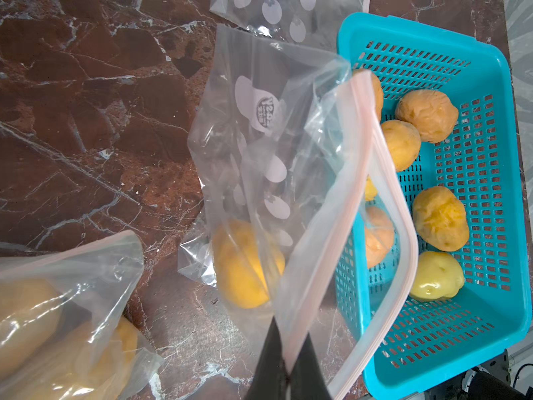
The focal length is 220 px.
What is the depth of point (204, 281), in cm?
25.7
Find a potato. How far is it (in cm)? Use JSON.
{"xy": [426, 109], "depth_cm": 30.9}
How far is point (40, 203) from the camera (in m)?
0.212
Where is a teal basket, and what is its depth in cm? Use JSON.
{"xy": [444, 335], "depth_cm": 27.7}
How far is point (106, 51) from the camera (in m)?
0.233
